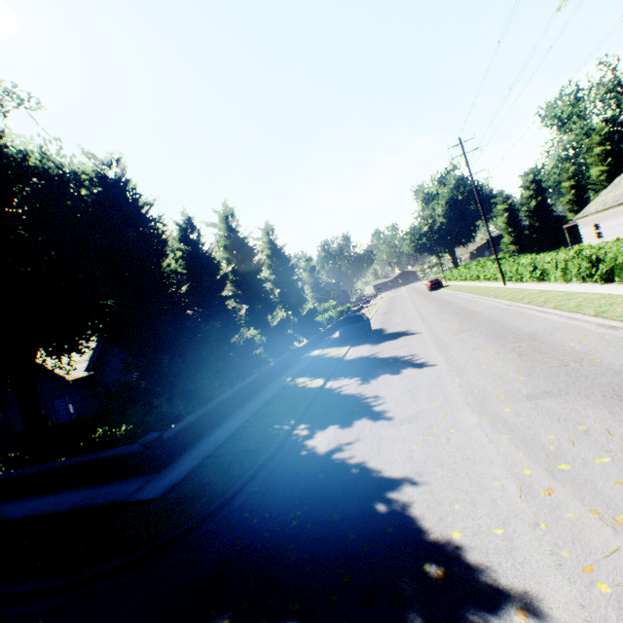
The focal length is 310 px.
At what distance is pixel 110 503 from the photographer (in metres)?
7.11

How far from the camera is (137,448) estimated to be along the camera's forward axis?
8.42 metres

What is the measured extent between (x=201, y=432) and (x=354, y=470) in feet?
21.0

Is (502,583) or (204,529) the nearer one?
(502,583)

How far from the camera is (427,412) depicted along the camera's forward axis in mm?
6859

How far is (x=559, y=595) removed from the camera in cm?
263

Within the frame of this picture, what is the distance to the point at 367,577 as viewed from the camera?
335 centimetres

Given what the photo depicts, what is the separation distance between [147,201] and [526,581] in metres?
14.0

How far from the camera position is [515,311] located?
47.3ft

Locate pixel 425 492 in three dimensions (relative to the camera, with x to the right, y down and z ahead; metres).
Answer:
(1.60, 2.53, 4.36)

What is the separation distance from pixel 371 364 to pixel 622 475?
30.6ft

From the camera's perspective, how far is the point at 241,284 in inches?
738

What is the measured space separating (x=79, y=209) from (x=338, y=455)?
37.9 ft

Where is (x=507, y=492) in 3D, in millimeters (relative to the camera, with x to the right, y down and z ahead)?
(2460, 2264, 3906)

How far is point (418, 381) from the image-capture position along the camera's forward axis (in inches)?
356

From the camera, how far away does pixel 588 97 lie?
54.7 m

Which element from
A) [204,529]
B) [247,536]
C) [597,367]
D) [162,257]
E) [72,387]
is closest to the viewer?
[247,536]

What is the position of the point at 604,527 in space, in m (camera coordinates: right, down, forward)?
(2.90, 2.13, 3.08)

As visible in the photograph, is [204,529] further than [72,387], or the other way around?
[72,387]

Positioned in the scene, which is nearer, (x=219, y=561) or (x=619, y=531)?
(x=619, y=531)

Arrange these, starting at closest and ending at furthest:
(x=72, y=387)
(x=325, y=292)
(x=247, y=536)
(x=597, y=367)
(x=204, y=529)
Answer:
(x=247, y=536)
(x=204, y=529)
(x=597, y=367)
(x=72, y=387)
(x=325, y=292)

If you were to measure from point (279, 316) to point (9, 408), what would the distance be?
23.3 meters

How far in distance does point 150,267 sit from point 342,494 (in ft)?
33.2
